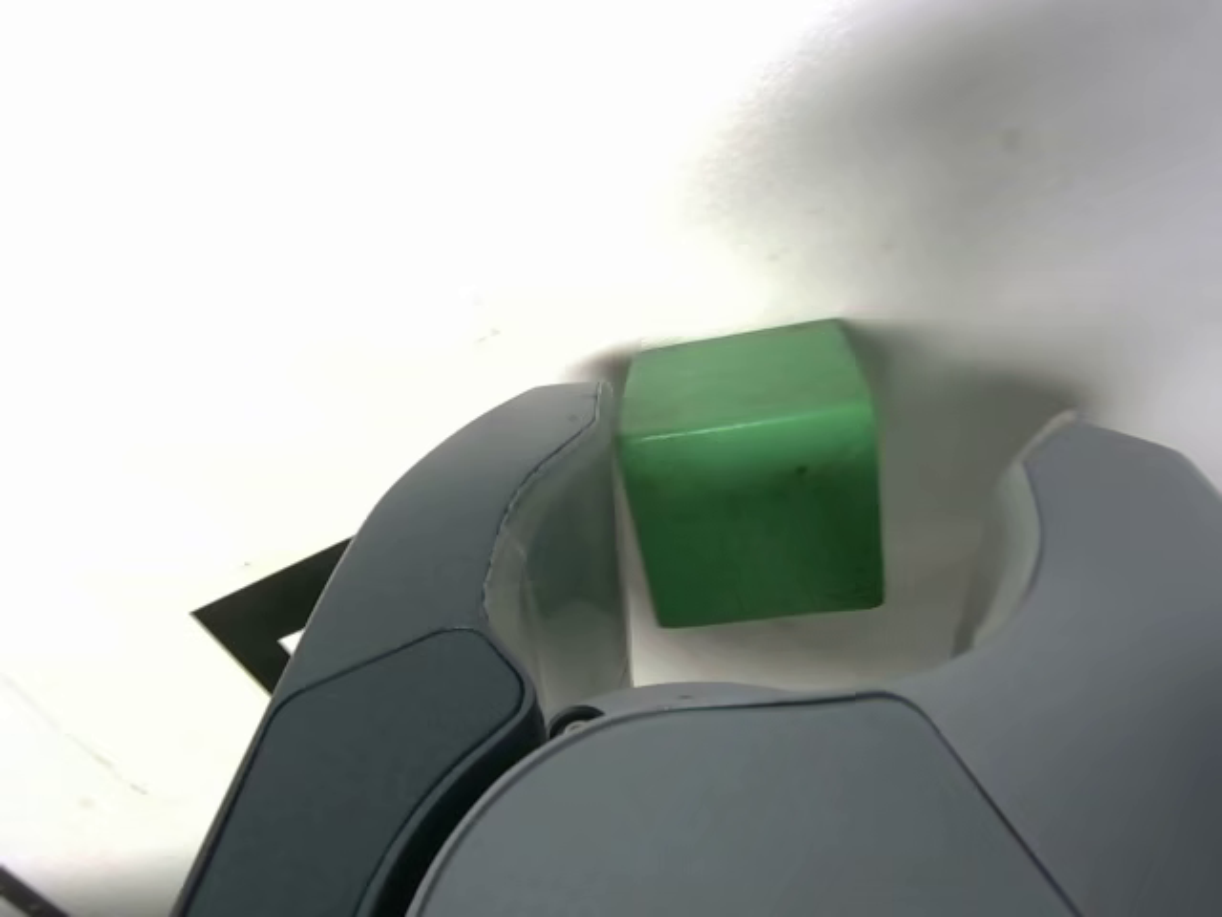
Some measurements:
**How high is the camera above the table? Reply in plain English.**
The lens's height over the table is 5.7 inches.

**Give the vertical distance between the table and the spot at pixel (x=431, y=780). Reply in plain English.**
Measured up from the table, the spot at pixel (x=431, y=780) is at 4.2 inches.

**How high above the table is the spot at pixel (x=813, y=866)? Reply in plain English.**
The spot at pixel (x=813, y=866) is 4.4 inches above the table.

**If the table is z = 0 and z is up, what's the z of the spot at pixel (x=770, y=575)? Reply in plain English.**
Relative to the table, the height of the spot at pixel (x=770, y=575) is 1.8 inches.

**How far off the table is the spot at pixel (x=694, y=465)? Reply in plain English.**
Measured up from the table, the spot at pixel (x=694, y=465) is at 1.7 inches.

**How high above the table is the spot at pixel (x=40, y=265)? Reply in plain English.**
The spot at pixel (x=40, y=265) is 0.0 inches above the table.

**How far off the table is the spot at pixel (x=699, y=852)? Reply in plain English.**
The spot at pixel (x=699, y=852) is 4.4 inches above the table.

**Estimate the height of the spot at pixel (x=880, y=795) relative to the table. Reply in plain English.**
Measured up from the table, the spot at pixel (x=880, y=795) is at 4.2 inches.

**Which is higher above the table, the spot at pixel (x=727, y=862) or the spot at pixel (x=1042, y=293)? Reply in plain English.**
Of the spot at pixel (x=727, y=862) and the spot at pixel (x=1042, y=293), the spot at pixel (x=727, y=862) is higher.

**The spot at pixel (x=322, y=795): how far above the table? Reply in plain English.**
The spot at pixel (x=322, y=795) is 4.2 inches above the table.

